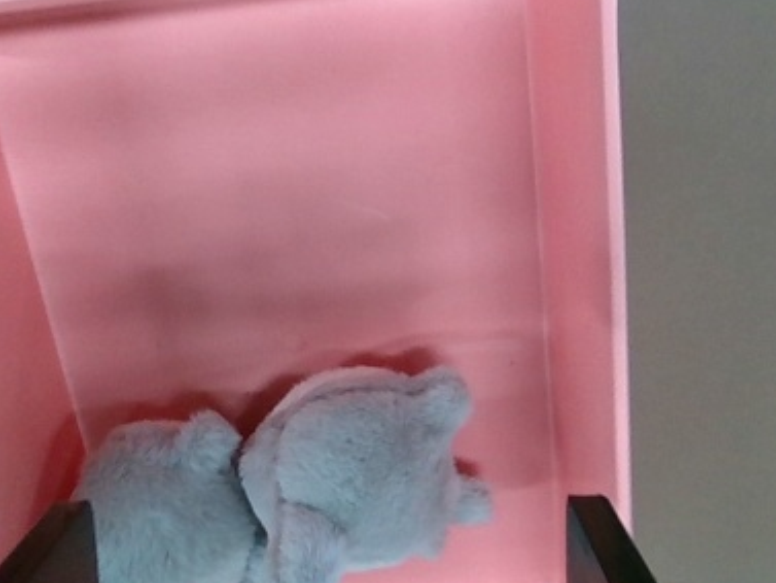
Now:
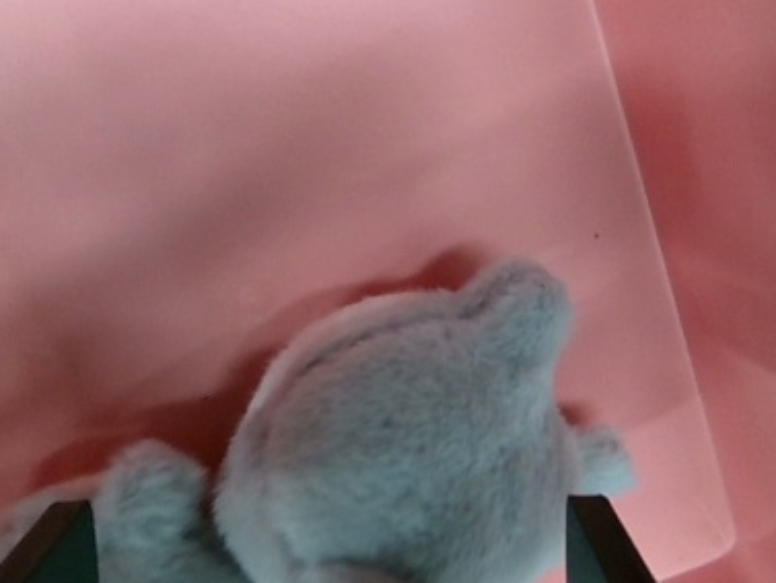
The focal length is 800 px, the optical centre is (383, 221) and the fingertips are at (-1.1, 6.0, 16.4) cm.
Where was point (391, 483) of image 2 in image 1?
[342, 472]
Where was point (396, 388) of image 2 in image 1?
[358, 424]
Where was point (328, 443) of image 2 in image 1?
[315, 443]
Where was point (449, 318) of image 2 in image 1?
[400, 392]
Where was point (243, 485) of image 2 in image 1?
[263, 452]
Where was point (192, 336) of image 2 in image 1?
[251, 356]
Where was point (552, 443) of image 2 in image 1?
[438, 479]
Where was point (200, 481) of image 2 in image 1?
[236, 443]
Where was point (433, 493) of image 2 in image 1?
[362, 484]
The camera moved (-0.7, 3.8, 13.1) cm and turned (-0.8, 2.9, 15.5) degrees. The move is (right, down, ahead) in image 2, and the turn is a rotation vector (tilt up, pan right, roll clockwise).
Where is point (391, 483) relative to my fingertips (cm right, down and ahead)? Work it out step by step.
In image 1: (342, 472)
Lens distortion: small, but the point shifts too little to triangulate reliably
Depth: about 15.9 cm
Right of the camera = (x - centre x) * depth / focal length = (391 - 383) * 15.9 / 800 = 0.2 cm
Down from the camera = (y - centre y) * depth / focal length = (483 - 221) * 15.9 / 800 = 5.2 cm
From the fingertips = (right, down, depth) - fingertips = (0.2, 5.2, 15.9) - (-1.1, 6.0, 16.4) = (1.3, -0.8, -0.5) cm
Between the fingers? yes
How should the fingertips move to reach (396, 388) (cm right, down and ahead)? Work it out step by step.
In image 1: (358, 424)
Lens distortion: small
Corrected for the turn = (358, 424) rotated by (0.8, -2.9, -15.5) degrees = (372, 417)
Parallax in y = 417 - 388 = 29 px
Pixels from centre = 417 - 221 = 196 px
Depth = (focal length * move down - pixels from centre * move ahead) / parallax = (800 * 3.8 - 196 * 13.1) / 29 = (3040 - 2567.6) / 29 = 472.4 / 29 = 16.3 cm
Right of the camera = (x - centre x) * depth / focal length = (396 - 383) * 16.3 / 800 = 0.3 cm
Down from the camera = (y - centre y) * depth / focal length = (388 - 221) * 16.3 / 800 = 3.4 cm
From the fingertips = (right, down, depth) - fingertips = (0.3, 3.4, 16.3) - (-1.1, 6.0, 16.4) = (1.4, -2.6, -0.1) cm
Between the fingers? no
